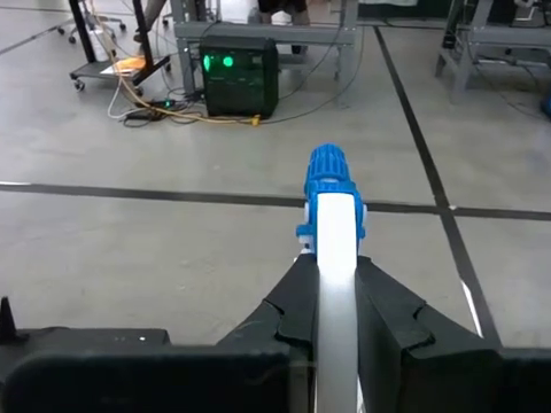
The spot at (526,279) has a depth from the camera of 157 centimeters.
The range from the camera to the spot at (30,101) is 292 centimeters.
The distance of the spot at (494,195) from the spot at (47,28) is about 488 centimeters.
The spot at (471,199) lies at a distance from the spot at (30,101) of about 316 centimeters.
